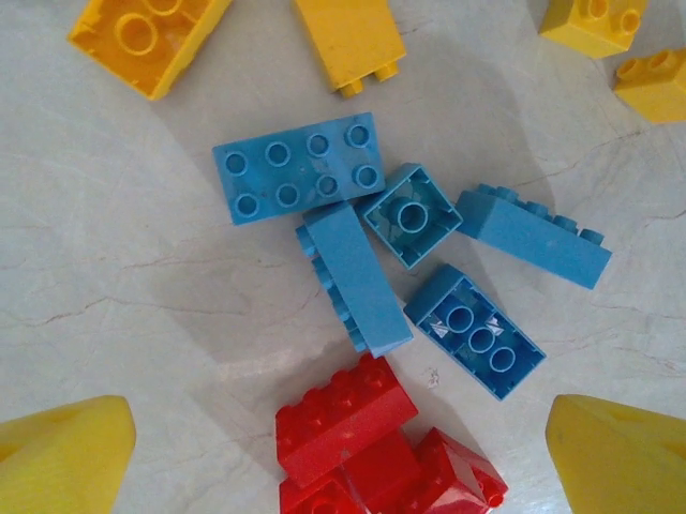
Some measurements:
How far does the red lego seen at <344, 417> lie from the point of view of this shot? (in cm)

18.3 cm

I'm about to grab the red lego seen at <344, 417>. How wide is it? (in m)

0.034 m

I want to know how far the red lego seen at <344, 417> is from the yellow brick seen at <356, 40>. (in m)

0.154 m

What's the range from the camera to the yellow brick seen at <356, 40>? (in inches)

6.3 in

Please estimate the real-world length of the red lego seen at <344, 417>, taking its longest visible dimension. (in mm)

62 mm

